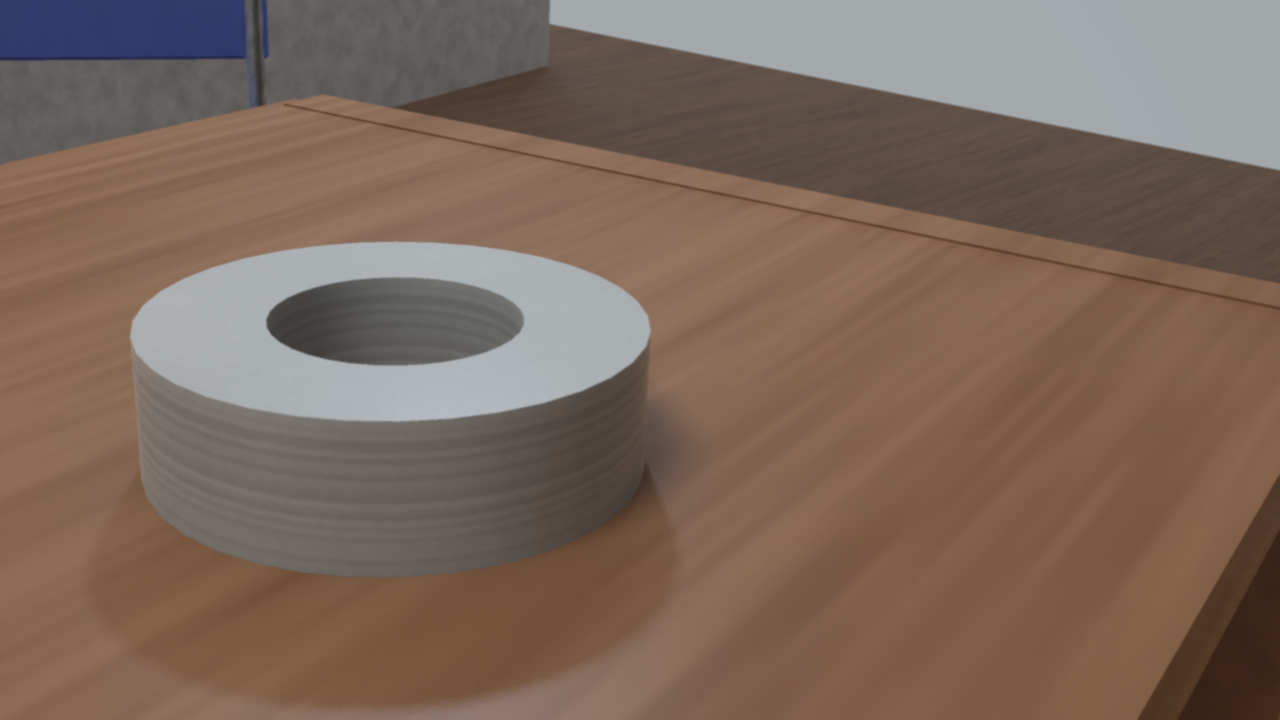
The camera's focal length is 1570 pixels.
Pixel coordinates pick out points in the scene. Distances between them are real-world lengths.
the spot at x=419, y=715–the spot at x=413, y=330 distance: 8 cm
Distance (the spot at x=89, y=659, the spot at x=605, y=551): 6 cm
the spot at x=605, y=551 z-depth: 18 cm
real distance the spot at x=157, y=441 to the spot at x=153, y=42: 217 cm
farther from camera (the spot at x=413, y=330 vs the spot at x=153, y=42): the spot at x=153, y=42
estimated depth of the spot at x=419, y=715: 15 cm
